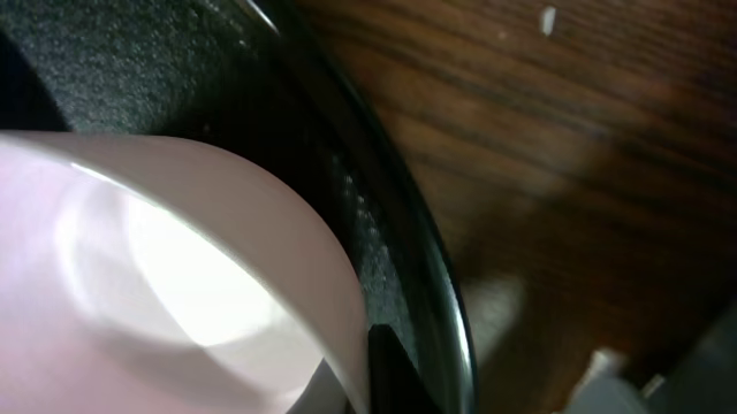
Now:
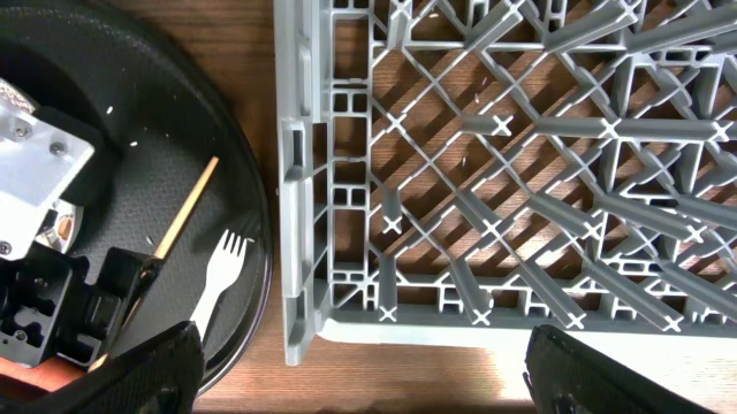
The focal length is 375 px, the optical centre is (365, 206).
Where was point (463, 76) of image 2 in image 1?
out of view
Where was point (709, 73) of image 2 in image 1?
out of view
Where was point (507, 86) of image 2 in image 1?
out of view
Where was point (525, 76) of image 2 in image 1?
out of view
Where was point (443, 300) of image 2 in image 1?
out of view
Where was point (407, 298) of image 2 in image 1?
out of view
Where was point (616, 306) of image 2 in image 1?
out of view
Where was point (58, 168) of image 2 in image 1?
moved
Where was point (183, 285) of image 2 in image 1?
out of view
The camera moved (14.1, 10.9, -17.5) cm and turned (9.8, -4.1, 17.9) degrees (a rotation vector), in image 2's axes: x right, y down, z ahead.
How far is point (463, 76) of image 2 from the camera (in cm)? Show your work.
Same point in image 1: out of view, so can't triangulate
Depth ≈ 26.7 cm
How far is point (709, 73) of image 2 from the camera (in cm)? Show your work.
Same point in image 1: out of view, so can't triangulate
Depth ≈ 24.7 cm
